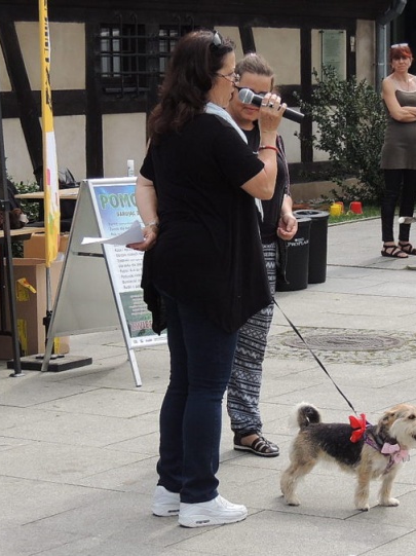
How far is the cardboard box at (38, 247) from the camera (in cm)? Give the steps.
Opposite edges: (23, 245), (66, 247)
Real size ≈ 31.0 cm
Size in pixels = √((66 − 23)² + (247 − 245)²) = 43 px
Focal length ≈ 1390 px
Distance from the camera = focal length × real size ÷ size in pixels = 1390 × 31.0 ÷ 43 = 1002.1 cm
